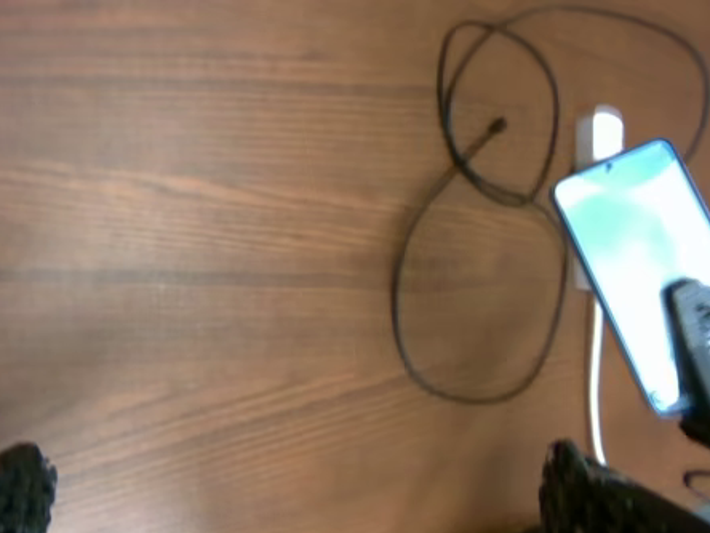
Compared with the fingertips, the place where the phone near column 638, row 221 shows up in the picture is higher.
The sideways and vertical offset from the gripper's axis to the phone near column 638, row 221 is 20.6 cm to the right and 3.0 cm down.
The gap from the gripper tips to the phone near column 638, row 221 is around 31.3 cm.
